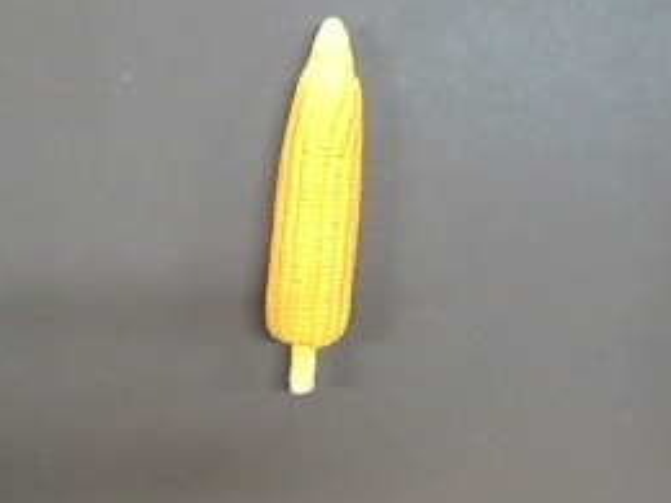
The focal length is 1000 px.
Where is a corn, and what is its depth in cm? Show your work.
Position in the image: (308, 277)
Opposite edges: (299, 394), (335, 19)
Size in the image = sqrt((335 - 299)**2 + (394 - 19)**2) = 377 px
True size ~ 21.4 cm
Distance = focal length * true size / size in the image = 1000 * 21.4 / 377 = 56.8 cm
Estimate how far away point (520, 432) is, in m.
0.619
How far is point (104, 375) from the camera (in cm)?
61.5
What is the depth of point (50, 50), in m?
0.572
